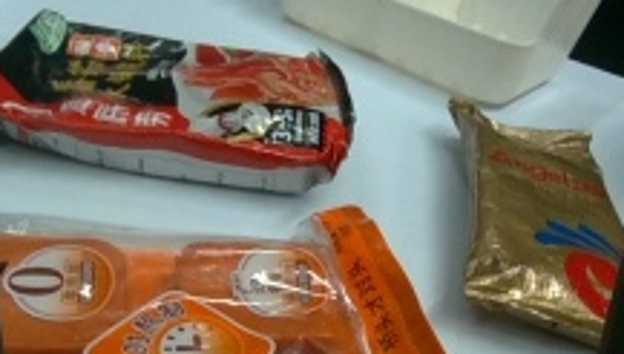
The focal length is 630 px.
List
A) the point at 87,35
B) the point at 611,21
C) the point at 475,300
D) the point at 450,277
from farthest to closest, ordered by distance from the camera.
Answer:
1. the point at 611,21
2. the point at 87,35
3. the point at 450,277
4. the point at 475,300

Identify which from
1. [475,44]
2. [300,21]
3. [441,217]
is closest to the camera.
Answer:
[441,217]

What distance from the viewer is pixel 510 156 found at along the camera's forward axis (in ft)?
1.11

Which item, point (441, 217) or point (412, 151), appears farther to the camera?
point (412, 151)

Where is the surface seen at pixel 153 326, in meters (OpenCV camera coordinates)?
(-0.053, 0.050, 0.200)

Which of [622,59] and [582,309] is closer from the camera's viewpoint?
[582,309]

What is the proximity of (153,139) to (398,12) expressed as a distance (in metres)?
0.25

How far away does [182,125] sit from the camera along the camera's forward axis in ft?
1.01

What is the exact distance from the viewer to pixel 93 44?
38.7cm

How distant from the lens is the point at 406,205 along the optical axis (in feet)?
1.12

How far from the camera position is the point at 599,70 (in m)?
0.61

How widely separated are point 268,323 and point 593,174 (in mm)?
227

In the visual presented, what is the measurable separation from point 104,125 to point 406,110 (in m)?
0.22

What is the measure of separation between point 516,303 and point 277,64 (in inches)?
7.44

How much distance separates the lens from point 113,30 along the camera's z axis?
40.6 cm

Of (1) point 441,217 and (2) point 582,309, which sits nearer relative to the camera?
(2) point 582,309

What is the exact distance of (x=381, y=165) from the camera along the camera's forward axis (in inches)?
14.65

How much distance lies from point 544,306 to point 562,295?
0.034 ft

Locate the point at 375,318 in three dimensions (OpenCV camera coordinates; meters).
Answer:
(0.023, 0.053, 0.234)

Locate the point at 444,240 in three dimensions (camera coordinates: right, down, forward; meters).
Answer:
(0.065, 0.032, 0.320)

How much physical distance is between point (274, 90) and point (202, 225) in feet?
0.29

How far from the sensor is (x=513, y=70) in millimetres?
461

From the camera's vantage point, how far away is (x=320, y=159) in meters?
0.30
